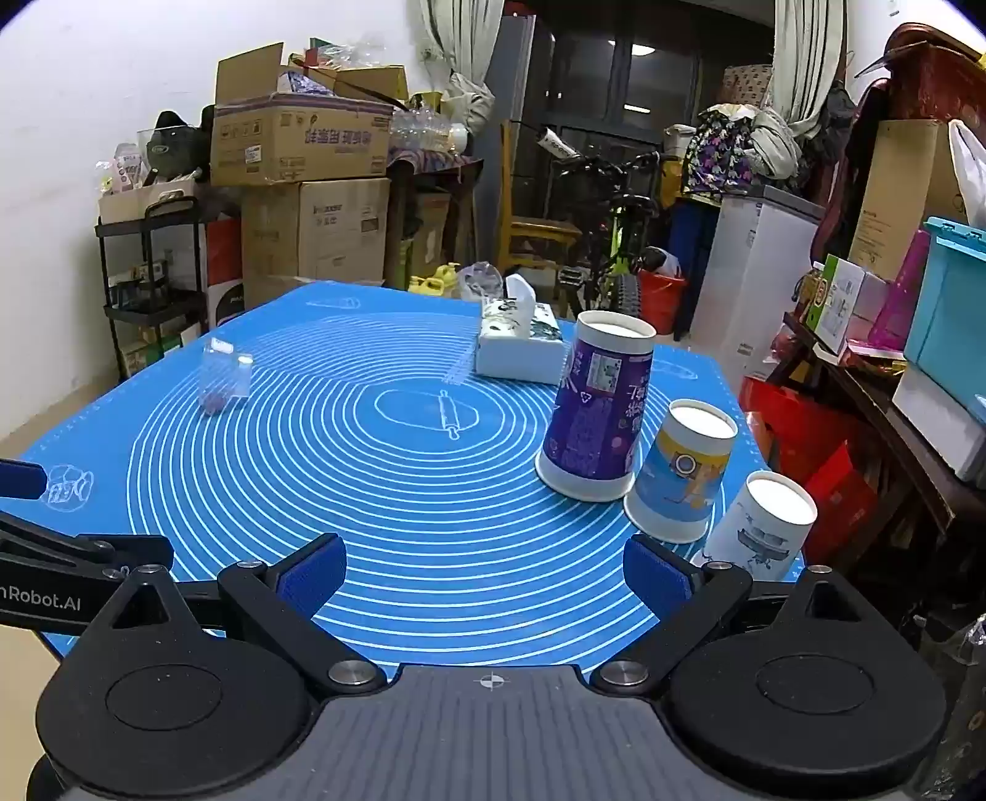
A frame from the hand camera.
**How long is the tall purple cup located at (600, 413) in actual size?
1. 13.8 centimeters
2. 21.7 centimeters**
1.

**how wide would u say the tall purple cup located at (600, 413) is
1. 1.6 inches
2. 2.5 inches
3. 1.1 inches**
2.

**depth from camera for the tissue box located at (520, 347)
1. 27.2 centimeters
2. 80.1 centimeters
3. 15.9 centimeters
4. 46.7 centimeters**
4.

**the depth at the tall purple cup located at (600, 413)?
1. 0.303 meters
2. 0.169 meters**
1.

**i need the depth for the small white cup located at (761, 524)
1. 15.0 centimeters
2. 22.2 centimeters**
2.

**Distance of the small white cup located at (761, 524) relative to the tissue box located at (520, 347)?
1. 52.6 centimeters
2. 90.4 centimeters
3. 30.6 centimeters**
3.

